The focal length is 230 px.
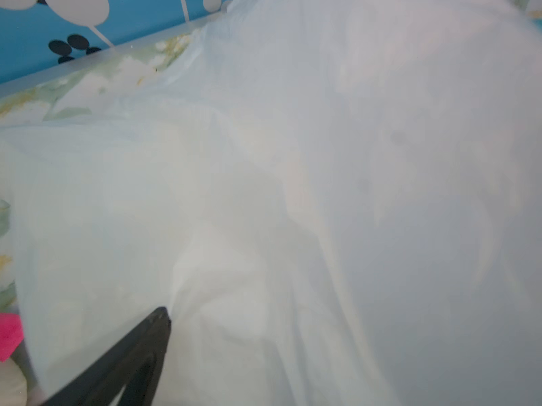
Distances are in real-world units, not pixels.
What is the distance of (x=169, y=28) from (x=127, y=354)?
0.353 m

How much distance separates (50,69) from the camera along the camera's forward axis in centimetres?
28.3

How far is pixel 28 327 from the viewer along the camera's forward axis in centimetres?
21.7

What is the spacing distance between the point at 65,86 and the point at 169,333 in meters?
0.312

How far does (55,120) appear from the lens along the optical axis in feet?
0.852

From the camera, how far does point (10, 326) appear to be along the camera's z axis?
0.216m

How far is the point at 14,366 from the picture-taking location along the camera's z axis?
228mm

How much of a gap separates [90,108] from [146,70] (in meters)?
0.074

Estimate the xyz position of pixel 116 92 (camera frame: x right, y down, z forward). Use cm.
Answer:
(-18.0, -12.2, 26.5)

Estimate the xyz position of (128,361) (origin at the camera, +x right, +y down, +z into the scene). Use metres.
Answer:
(-0.043, 0.044, 0.073)

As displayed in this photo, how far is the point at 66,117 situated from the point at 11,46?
95 mm

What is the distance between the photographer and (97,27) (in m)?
0.270

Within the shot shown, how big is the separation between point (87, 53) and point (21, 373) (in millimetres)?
331

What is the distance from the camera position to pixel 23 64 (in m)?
0.278

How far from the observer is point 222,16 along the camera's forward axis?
0.961 feet

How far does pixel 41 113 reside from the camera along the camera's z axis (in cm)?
26.1

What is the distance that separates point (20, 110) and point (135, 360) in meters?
0.333

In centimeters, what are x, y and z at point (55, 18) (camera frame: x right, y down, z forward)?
(-23.8, -19.0, 24.8)
